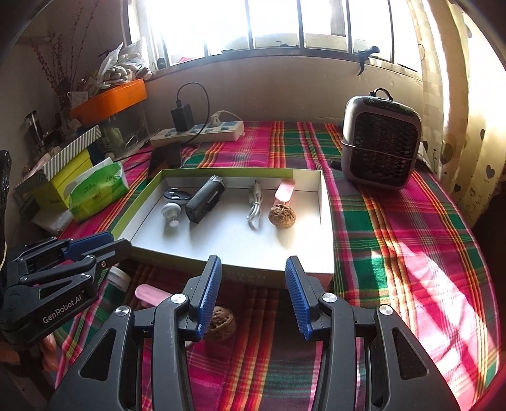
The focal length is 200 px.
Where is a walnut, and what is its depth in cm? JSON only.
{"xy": [281, 216], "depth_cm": 20.4}
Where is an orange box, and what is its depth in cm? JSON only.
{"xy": [106, 104], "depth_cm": 36.3}
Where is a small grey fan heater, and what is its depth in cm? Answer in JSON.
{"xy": [382, 131], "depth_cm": 19.7}
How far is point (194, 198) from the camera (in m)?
0.233
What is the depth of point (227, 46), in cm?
42.1
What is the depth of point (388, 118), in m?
0.182
